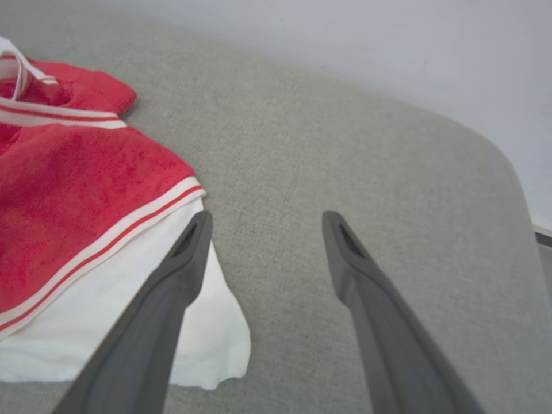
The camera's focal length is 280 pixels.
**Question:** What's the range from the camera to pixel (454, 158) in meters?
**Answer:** 0.304 metres

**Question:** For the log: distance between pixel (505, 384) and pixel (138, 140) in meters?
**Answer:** 0.323 metres

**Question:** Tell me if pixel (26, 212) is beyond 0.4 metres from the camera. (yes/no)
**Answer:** no

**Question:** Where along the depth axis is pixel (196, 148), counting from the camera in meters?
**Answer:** 0.228 metres

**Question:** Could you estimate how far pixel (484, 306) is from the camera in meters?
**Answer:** 0.228 metres

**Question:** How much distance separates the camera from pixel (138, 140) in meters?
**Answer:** 0.201 metres

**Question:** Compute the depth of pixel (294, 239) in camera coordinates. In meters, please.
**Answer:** 0.212 metres

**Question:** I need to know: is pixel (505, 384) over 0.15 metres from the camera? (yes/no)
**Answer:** yes

